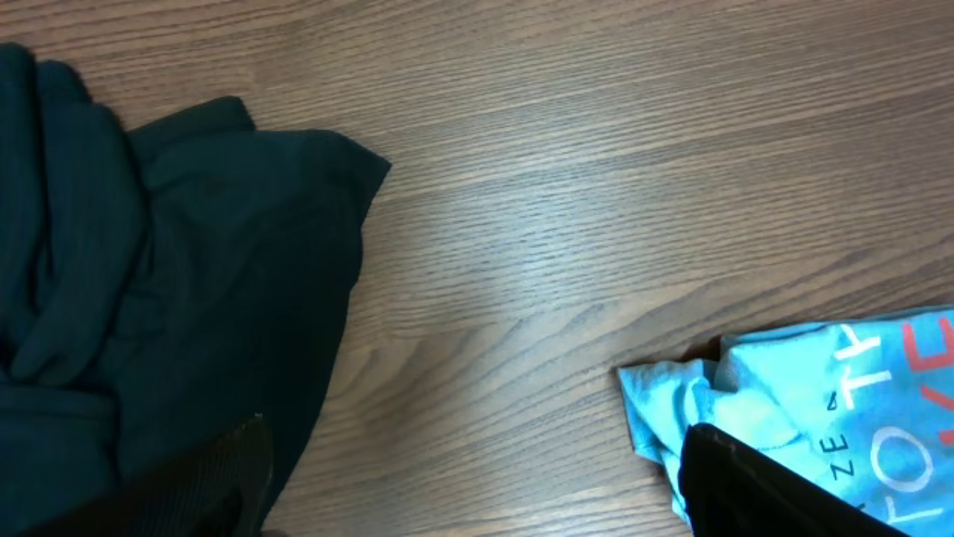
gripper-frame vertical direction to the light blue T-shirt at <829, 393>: Down.
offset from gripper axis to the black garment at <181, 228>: Left 17 centimetres, then down 3 centimetres.
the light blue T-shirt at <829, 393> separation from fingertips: 30 centimetres.
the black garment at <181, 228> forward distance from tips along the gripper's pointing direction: 19 centimetres.
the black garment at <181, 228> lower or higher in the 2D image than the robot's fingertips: Higher.
